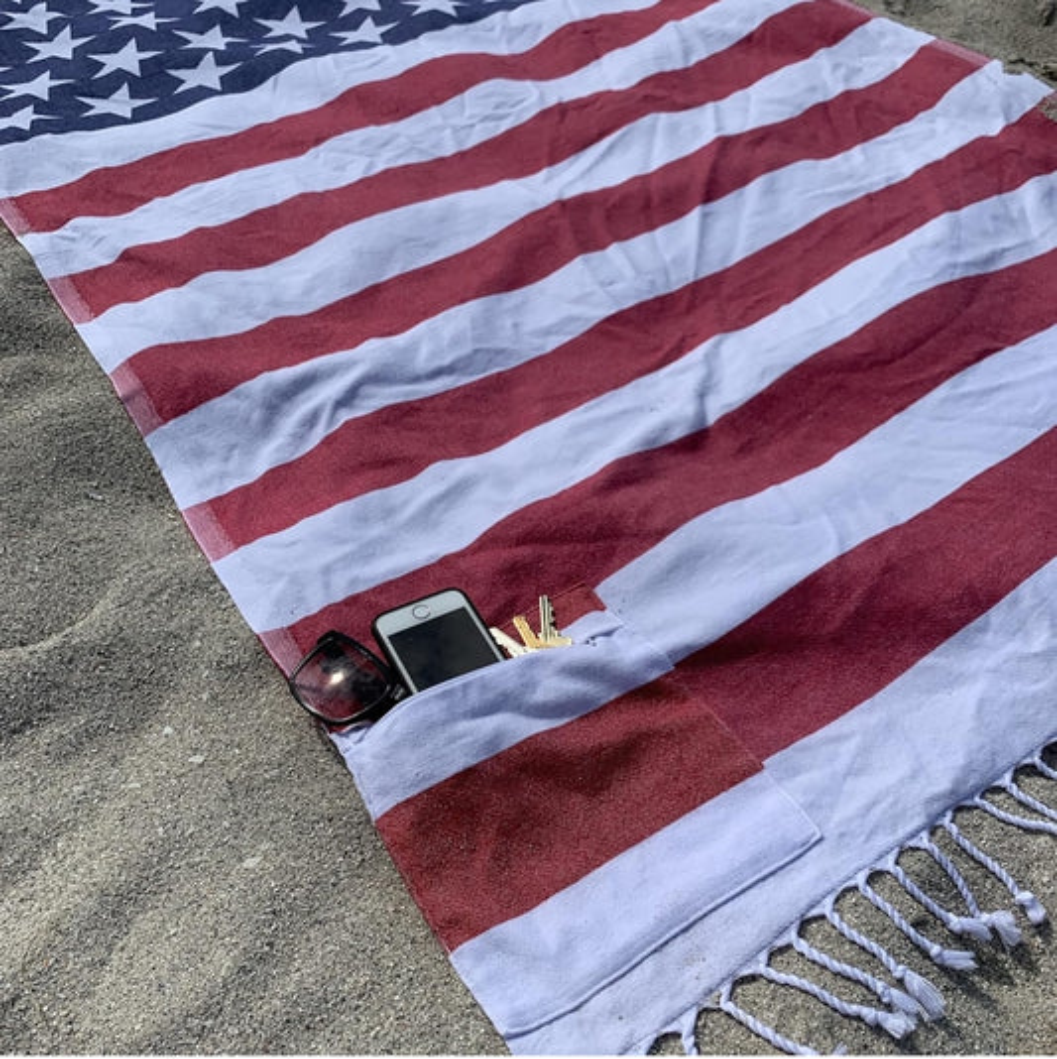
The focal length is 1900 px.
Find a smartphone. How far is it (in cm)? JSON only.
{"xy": [435, 639], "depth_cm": 126.1}
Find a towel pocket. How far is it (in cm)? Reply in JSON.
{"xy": [566, 814], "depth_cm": 119.4}
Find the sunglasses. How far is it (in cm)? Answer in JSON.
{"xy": [344, 683], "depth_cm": 123.7}
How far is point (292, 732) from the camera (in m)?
1.255
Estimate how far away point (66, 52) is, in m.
1.837
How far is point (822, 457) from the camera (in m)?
1.430
